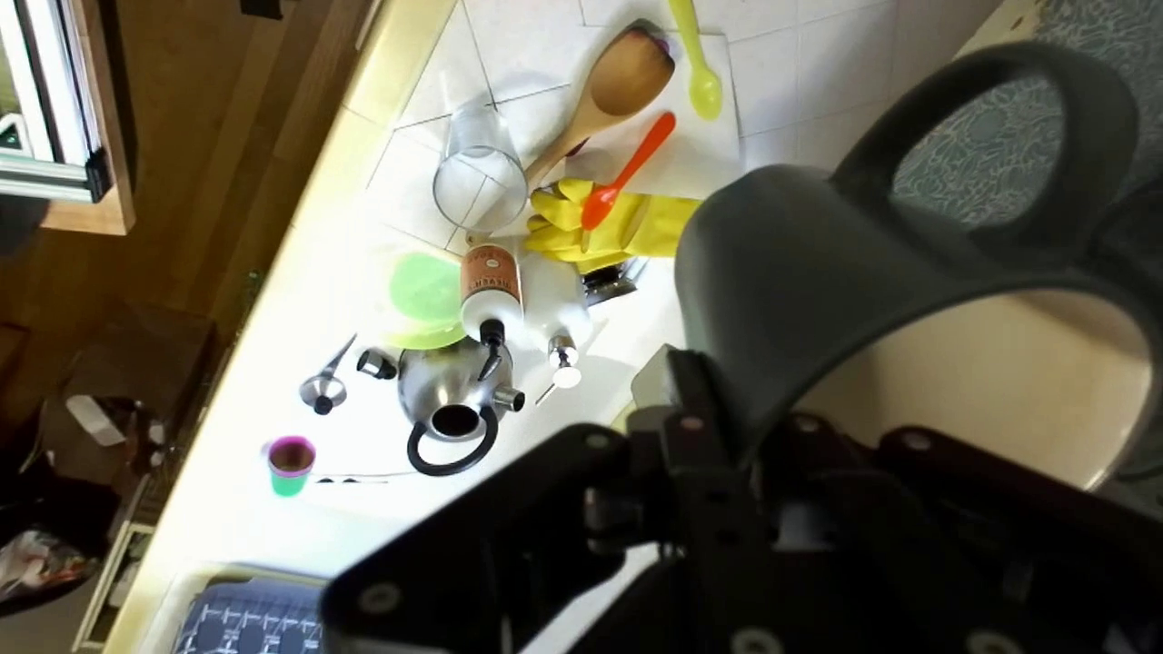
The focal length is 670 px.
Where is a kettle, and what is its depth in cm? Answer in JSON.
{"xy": [458, 398], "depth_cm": 103.8}
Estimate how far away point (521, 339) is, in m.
1.06
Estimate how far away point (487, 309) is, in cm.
71.2
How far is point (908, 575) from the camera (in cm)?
8.1
